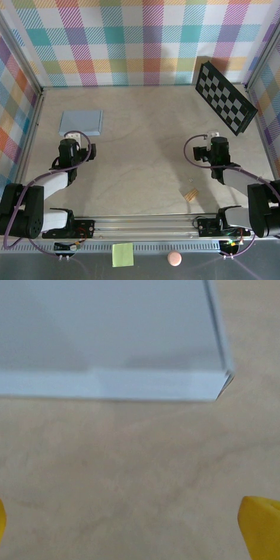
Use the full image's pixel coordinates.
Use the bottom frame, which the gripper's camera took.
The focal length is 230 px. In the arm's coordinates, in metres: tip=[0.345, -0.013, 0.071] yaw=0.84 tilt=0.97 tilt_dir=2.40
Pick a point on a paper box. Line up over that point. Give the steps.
Paper box: at (94, 339)
Going straight down, the gripper lands at: (120, 525)
Error right in the picture ≈ -0.019 m
Error up in the picture ≈ 0.126 m
Picture right, in the arm's axes = (cos(yaw), sin(yaw)) = (cos(0.84), sin(0.84)) = (0.667, 0.745)
Picture up, in the arm's axes = (-sin(yaw), cos(yaw)) = (-0.745, 0.667)
Move = error right × picture right + error up × picture up = -0.019 × (0.667, 0.745) + 0.126 × (-0.745, 0.667) = (-0.107, 0.070) m
Goal = tip + move = (0.345, -0.013) + (-0.107, 0.070) = (0.238, 0.057) m
Length of the move = √((-0.107)² + 0.070²) = 0.128 m
Lined up before moving (within 0.02 m)? 0.128 ≥ 0.02, so no
